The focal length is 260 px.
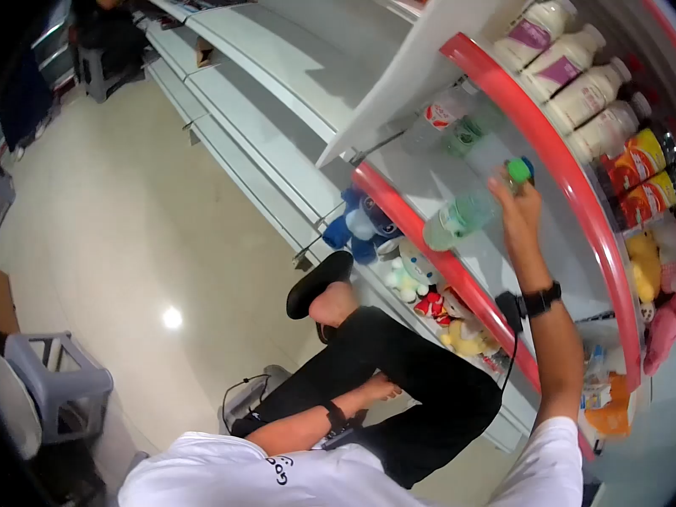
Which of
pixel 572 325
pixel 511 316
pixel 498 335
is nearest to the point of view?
pixel 572 325

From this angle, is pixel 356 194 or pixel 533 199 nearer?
pixel 533 199

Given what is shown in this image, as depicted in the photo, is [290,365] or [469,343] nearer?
[469,343]

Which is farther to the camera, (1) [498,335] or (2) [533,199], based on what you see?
(1) [498,335]

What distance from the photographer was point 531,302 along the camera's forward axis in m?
0.300

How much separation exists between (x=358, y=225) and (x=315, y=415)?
480mm

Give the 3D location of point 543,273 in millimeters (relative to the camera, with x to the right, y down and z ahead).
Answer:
(284, 29, 278)

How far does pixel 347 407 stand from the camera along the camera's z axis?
0.444 meters

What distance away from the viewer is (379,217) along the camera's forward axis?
630 millimetres

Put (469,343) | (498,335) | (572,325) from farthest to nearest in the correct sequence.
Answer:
(469,343), (498,335), (572,325)

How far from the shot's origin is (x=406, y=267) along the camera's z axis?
0.687 m

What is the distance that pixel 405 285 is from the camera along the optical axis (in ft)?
2.383

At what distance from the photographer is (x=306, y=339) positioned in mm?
1041

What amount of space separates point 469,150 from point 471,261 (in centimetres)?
31.9

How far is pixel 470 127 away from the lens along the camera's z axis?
20.05 inches

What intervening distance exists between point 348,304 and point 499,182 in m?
0.404

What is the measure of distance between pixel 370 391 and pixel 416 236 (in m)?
0.336

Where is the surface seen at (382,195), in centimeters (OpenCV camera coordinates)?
(9.0, -11.8, 51.8)

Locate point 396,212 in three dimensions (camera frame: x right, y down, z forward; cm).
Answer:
(11.9, -8.5, 51.6)

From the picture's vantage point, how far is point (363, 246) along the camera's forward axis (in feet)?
2.484

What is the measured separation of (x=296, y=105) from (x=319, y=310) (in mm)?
453

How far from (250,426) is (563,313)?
572 millimetres

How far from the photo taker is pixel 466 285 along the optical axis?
0.511m
